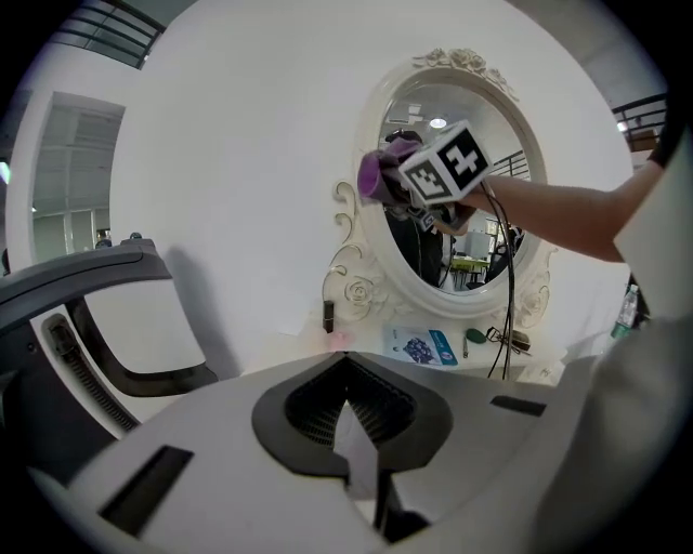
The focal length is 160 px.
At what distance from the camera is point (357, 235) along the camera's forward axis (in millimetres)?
330

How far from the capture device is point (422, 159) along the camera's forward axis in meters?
0.144

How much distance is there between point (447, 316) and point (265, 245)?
472 millimetres

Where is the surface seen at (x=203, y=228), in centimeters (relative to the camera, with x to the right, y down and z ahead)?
(-44.6, -14.6, 40.9)

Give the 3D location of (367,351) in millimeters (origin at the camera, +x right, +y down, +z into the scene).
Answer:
(45, 150, 303)

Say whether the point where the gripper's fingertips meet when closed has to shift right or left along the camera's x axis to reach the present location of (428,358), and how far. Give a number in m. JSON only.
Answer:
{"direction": "right", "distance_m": 0.154}

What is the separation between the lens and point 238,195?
0.358 metres

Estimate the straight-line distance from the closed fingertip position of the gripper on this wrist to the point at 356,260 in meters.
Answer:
0.250

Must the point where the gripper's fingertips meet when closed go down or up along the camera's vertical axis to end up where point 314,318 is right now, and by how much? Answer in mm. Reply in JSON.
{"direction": "down", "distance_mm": 54}

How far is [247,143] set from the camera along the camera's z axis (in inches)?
12.34

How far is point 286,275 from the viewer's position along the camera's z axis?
0.397m

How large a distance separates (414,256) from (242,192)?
45.6 cm

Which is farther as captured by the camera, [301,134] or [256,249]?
[256,249]

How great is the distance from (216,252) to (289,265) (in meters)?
0.267

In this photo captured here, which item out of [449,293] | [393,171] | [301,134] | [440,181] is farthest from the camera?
[449,293]

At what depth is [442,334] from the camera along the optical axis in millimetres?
346

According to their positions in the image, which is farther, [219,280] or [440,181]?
[219,280]

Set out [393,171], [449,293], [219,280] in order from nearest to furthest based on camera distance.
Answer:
1. [393,171]
2. [449,293]
3. [219,280]

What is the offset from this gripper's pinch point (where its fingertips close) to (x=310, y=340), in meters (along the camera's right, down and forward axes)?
(-0.074, 0.070, 0.184)

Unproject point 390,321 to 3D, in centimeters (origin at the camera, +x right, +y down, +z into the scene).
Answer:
(10.9, 11.2, 37.6)

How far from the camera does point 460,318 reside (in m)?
0.334

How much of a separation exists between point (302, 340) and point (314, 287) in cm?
12.8

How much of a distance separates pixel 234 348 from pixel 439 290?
71.6cm

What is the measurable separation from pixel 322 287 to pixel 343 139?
332 millimetres

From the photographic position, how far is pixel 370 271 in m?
0.347

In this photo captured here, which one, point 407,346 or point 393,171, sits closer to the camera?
point 393,171

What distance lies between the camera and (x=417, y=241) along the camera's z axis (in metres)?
0.342
